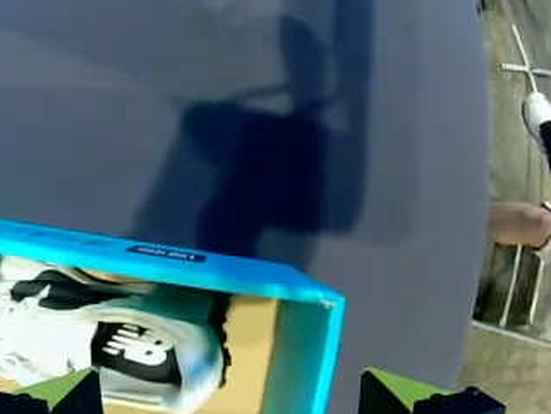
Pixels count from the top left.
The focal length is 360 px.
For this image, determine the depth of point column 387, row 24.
0.377 m
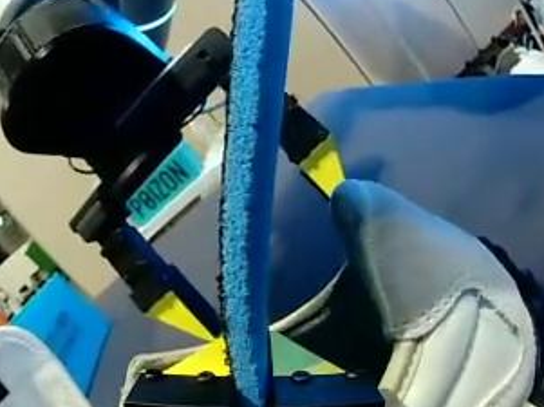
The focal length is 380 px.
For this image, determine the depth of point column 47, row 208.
2.309 m
